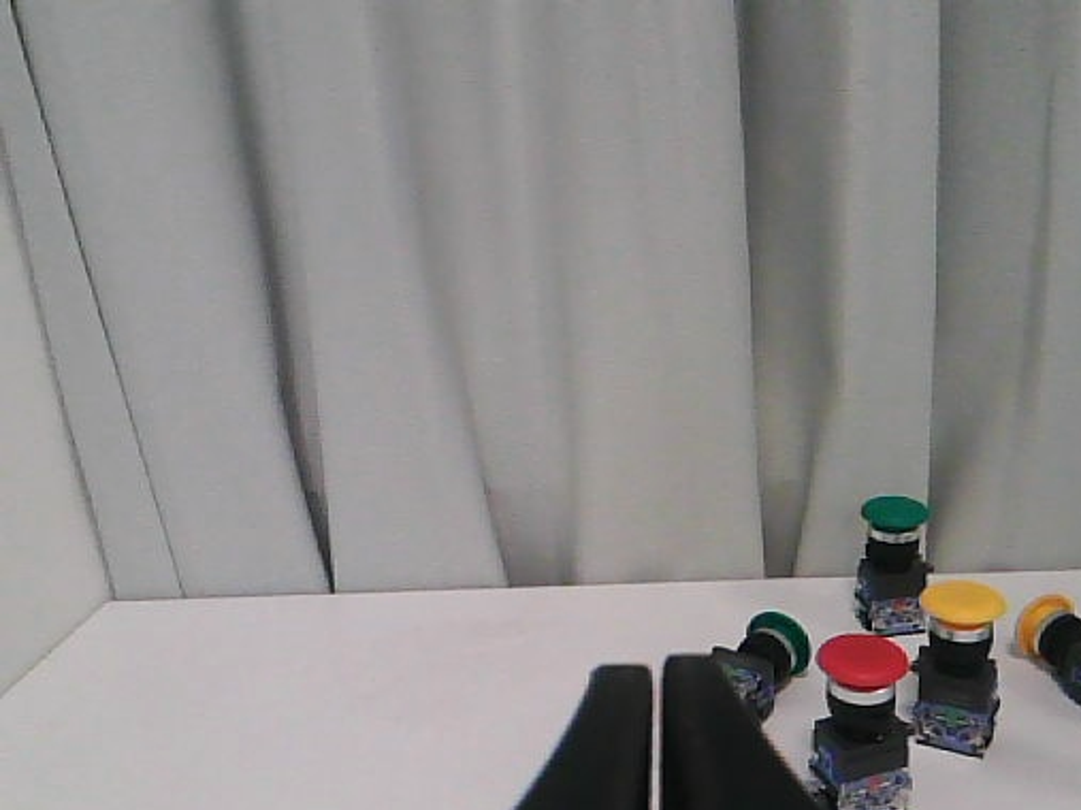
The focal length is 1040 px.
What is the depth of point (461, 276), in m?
0.62
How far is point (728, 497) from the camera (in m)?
0.66
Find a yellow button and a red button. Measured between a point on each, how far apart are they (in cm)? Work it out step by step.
Yellow button: at (960, 602), depth ≈ 47.8 cm
Red button: at (860, 661), depth ≈ 43.5 cm
Difference in the image plane ≈ 5.6 cm
Depth difference = 47.8 - 43.5 = 4.3 cm
Straight-line distance = sqrt(difference in the image plane^2 + depth difference^2) = sqrt(5.6^2 + 4.3^2) = 7.1 cm
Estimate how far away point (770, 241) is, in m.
0.61
